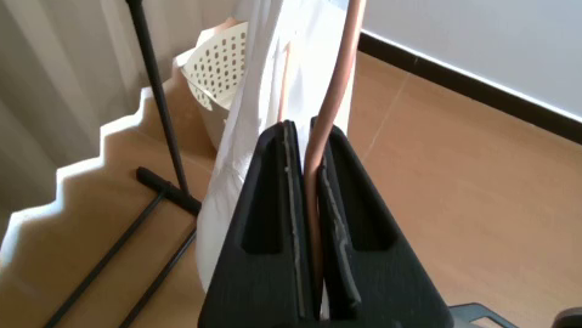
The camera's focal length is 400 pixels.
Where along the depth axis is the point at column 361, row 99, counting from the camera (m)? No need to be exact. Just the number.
1.5
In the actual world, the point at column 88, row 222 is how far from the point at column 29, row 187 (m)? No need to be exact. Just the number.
0.2
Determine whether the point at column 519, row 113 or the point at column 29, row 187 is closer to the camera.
point at column 29, row 187
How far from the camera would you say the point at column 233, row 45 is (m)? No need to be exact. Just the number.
1.3
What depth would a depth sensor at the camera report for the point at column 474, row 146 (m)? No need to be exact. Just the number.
1.5
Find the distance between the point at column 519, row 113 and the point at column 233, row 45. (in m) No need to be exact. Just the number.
1.1
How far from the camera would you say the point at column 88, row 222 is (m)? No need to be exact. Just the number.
1.2
